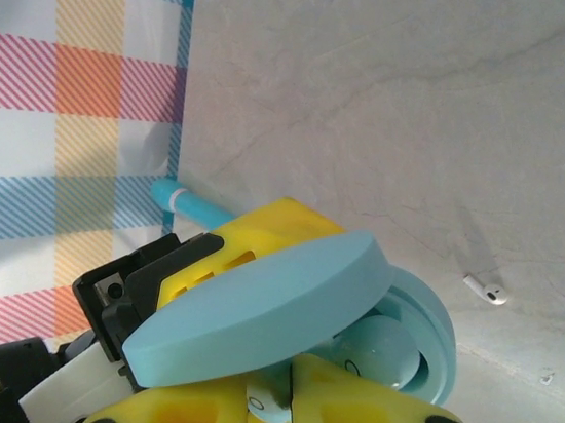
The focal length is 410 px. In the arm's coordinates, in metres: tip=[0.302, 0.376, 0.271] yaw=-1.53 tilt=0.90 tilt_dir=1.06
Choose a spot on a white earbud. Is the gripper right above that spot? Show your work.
White earbud: at (492, 294)
Spot straight below the gripper: (269, 375)
Gap right in the picture ~ -0.034 m (as if seen from straight overhead; perspective puts the point's pixel right of the landing spot)
Gap up in the picture ~ -0.025 m (as if seen from straight overhead; perspective puts the point's pixel above the landing spot)
Picture right, in the arm's axes = (cos(yaw), sin(yaw)) = (cos(-1.53), sin(-1.53)) = (0.041, -0.999)
Picture up, in the arm's axes = (-sin(yaw), cos(yaw)) = (0.999, 0.041)
Move = gap right * picture right + gap up * picture up = -0.034 * (0.041, -0.999) + (-0.025) * (0.999, 0.041) = (-0.026, 0.033) m
New position = tip + move = (0.302, 0.376) + (-0.026, 0.033) = (0.276, 0.409) m
Length of the move = sqrt((-0.026)**2 + 0.033**2) = 0.042 m
Lined up (within 0.02 m)? 0.042 >= 0.02, so no
